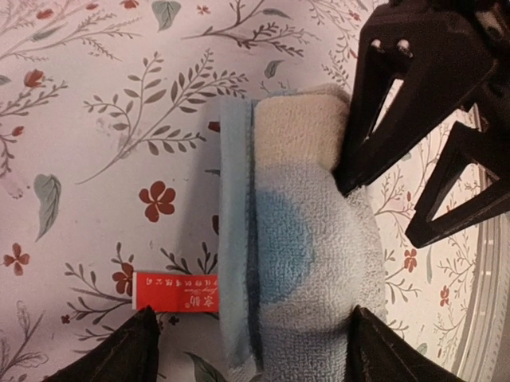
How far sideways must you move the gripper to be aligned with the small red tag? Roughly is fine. Left: 3 centimeters.
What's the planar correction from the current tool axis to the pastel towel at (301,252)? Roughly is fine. Right: 2 centimeters, up: 3 centimeters.
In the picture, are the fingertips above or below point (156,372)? Above.
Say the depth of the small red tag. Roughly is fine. 10 centimeters.
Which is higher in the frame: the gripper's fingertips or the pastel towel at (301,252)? The pastel towel at (301,252).
